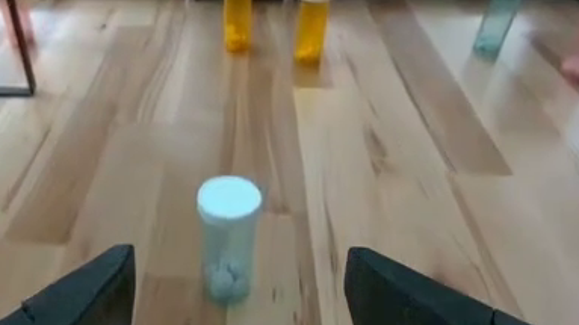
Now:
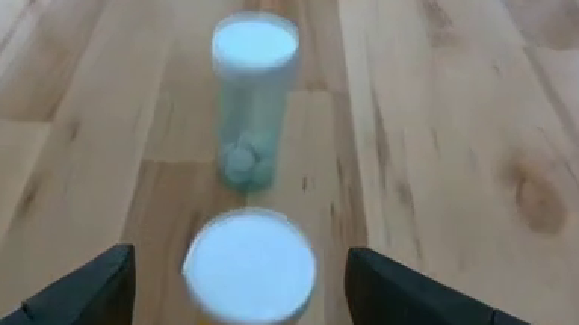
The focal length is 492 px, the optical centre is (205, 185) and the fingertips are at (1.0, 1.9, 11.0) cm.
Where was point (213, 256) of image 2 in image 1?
out of view
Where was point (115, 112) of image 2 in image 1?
[118, 233]
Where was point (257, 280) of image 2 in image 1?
out of view
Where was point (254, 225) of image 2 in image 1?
out of view
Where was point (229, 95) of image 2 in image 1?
[211, 232]
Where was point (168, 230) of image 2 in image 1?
out of view
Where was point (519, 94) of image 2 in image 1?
[441, 214]
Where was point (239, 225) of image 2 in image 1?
out of view
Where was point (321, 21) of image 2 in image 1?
[284, 152]
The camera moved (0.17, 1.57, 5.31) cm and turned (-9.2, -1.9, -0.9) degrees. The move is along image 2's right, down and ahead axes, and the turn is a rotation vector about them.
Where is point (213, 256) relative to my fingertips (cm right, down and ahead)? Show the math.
Match in image 1: out of view, so can't triangulate
Depth ≈ 10.3 cm
Right of the camera = (x - centre x) · depth / focal length = (213 - 205) · 10.3 / 492 = 0.2 cm
Down from the camera = (y - centre y) · depth / focal length = (256 - 185) · 10.3 / 492 = 1.5 cm
From the fingertips = (right, down, depth) - fingertips = (0.2, 1.5, 10.3) - (1.0, 1.9, 11.0) = (-0.8, -0.4, -0.7) cm
Between the fingers? yes
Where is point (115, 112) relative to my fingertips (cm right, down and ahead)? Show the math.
Match in image 1: (118, 233)
Lens distortion: small
With the camera's turn undone = (118, 233) rotated by (9.2, 1.9, 0.9) degrees = (135, 153)
Parallax in y = 153 - 112 = 41 px
Pixels from centre = 153 - 185 = -32 px
Depth = (focal length · move down - pixels from centre · move ahead) / parallax = (492 · 1.57 - (-32) · 5.31) / 41 = (772.44 - (-169.92)) / 41 = 942.36 / 41 = 23.0 cm
Right of the camera = (x - centre x) · depth / focal length = (115 - 205) · 23.0 / 492 = -4.2 cm
Down from the camera = (y - centre y) · depth / focal length = (112 - 185) · 23.0 / 492 = -3.4 cm
From the fingertips = (right, down, depth) - fingertips = (-4.2, -3.4, 23.0) - (1.0, 1.9, 11.0) = (-5.2, -5.3, 12.0) cm
Between the fingers? no
